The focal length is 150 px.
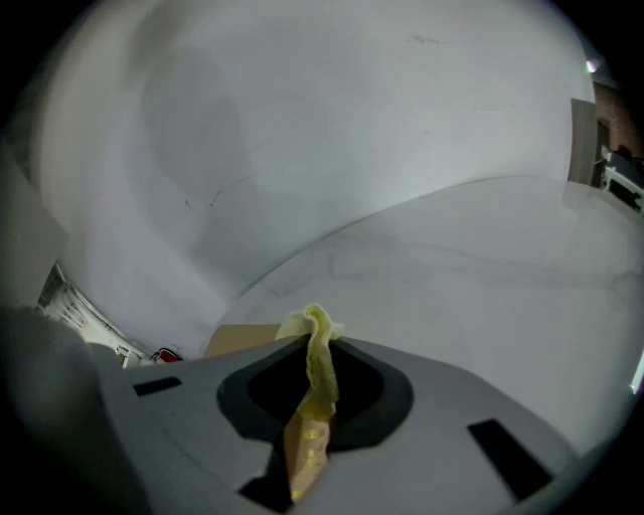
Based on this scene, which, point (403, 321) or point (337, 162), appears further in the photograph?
point (337, 162)

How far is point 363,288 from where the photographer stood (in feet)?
0.62

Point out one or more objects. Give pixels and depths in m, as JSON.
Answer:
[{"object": "bunched yellow-green cloth", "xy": [317, 372], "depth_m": 0.088}, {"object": "tan cover", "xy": [242, 337], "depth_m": 0.151}]

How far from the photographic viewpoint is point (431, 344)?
109mm

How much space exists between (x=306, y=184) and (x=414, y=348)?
292 millimetres

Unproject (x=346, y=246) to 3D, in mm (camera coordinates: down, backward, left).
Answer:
(-21, -266, -47)

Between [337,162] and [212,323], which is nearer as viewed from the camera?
[337,162]

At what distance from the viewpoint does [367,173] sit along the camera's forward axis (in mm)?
257

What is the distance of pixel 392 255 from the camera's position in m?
0.20

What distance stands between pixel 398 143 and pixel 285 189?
0.23 meters

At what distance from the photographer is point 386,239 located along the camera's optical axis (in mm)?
234

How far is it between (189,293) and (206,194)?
1.307ft

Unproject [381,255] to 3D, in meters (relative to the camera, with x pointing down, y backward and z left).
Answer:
(-0.004, -0.215, -0.091)

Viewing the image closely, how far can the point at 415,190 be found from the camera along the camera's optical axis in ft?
0.90

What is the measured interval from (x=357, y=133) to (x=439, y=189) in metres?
0.21

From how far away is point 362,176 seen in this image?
0.26m

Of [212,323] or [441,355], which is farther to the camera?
[212,323]

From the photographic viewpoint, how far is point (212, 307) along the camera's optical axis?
1.607ft
